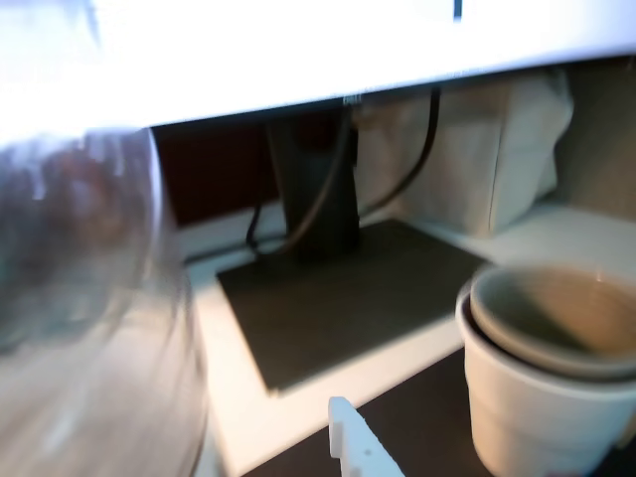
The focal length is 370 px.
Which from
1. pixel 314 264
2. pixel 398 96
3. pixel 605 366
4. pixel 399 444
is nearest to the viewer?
pixel 605 366

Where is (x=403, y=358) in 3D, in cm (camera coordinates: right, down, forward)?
(5.6, 5.5, 21.3)

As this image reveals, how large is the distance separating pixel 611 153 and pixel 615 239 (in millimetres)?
82

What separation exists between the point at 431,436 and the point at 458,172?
0.776 feet

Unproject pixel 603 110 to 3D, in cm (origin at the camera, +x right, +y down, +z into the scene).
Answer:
(24.6, -12.5, 31.2)

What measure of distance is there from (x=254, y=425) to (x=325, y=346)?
0.066 meters

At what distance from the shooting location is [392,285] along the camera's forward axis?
28.4 centimetres

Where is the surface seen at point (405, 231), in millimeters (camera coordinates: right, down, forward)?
(98, -30, 364)

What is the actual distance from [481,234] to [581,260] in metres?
0.076

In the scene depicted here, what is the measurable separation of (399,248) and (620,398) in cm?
23.3

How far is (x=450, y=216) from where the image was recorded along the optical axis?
0.347 metres

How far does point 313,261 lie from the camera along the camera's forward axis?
1.121 ft

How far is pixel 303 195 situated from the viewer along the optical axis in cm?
30.4

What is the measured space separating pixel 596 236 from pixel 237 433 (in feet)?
0.990

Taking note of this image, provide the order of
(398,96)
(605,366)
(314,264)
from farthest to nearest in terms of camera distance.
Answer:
1. (314,264)
2. (398,96)
3. (605,366)

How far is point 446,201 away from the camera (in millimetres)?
346

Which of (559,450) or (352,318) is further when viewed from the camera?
(352,318)

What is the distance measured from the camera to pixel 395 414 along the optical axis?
18.2 centimetres

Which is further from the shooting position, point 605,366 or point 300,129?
point 300,129

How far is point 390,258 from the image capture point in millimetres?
321

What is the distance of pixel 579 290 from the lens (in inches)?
5.59

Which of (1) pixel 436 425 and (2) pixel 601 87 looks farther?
(2) pixel 601 87

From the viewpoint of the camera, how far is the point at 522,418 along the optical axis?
0.123 m
